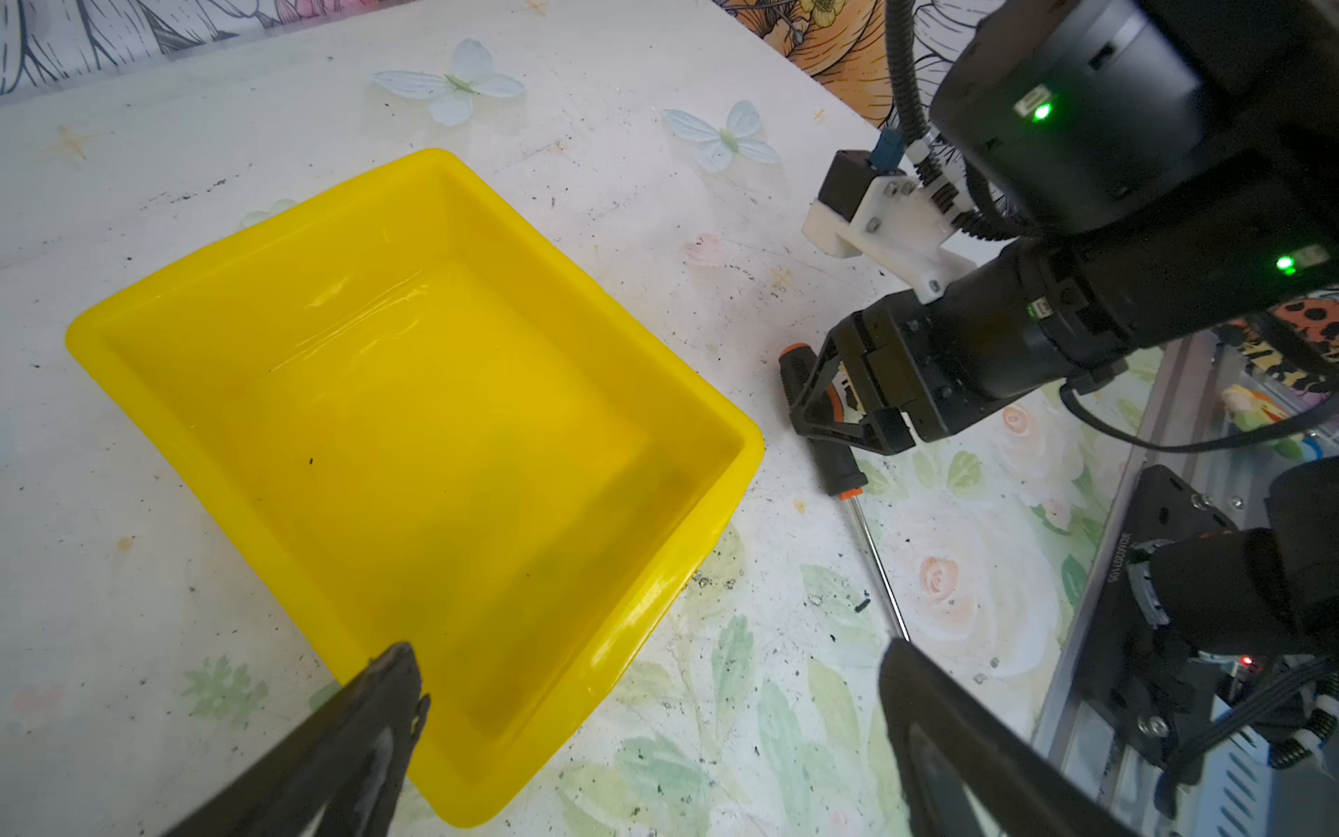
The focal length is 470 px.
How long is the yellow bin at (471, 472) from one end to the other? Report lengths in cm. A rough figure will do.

25 cm, roughly.

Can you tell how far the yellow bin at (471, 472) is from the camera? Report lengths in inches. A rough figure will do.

Roughly 10 in.

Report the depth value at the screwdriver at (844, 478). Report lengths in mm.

The camera is 291 mm from the screwdriver at (844, 478).

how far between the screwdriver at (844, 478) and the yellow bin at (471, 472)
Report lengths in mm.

Approximately 221 mm.

